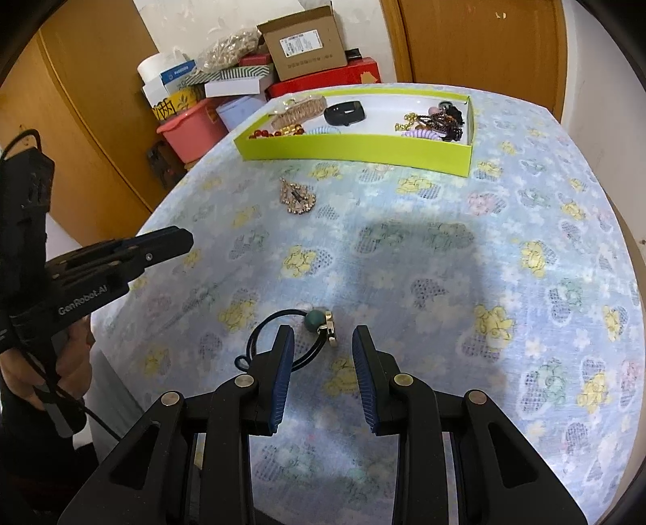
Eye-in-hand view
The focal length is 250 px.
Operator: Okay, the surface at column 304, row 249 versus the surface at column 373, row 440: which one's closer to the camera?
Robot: surface at column 373, row 440
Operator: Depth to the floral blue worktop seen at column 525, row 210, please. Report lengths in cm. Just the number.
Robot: 14.8
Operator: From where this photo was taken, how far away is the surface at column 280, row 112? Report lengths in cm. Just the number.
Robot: 29.0
